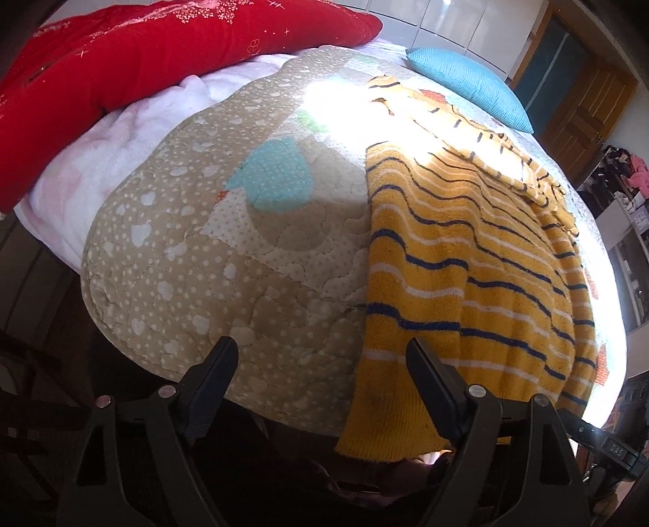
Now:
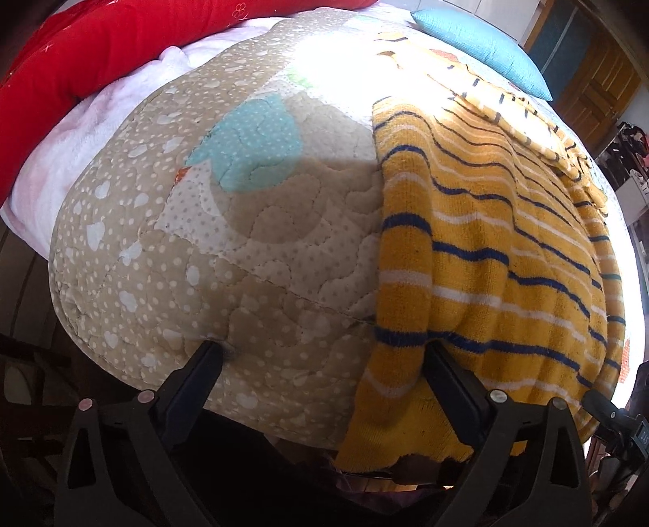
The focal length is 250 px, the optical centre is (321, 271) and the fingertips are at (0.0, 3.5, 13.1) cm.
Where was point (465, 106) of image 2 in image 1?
[444, 147]
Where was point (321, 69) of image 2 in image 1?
[325, 114]
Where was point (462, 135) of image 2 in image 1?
[438, 173]
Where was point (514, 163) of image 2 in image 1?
[482, 195]
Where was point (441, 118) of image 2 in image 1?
[421, 160]
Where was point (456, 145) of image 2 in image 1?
[432, 182]
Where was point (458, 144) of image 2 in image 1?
[434, 182]
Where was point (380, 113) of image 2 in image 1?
[372, 157]
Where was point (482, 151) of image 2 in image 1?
[453, 186]
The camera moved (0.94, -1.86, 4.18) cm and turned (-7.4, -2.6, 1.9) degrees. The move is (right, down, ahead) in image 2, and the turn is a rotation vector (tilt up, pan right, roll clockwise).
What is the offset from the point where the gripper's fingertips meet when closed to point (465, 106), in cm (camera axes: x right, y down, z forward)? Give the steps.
Match in image 1: (444, 147)
Lens distortion: too large to triangulate
Depth ≈ 19.0 cm
Right of the camera ≈ 15.3 cm
Down from the camera ≈ -17.5 cm
Offset = (right, down, depth) - fingertips = (15.3, -17.5, 19.0) - (0.0, 3.5, 13.1) = (15.3, -21.0, 5.9) cm
Between the fingers? no
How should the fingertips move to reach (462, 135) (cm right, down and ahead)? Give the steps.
Match in image 1: (438, 173)
Lens distortion: too large to triangulate
Depth ≈ 15.7 cm
Right of the camera ≈ 11.4 cm
Down from the camera ≈ -11.0 cm
Offset = (right, down, depth) - fingertips = (11.4, -11.0, 15.7) - (0.0, 3.5, 13.1) = (11.4, -14.5, 2.6) cm
Between the fingers? no
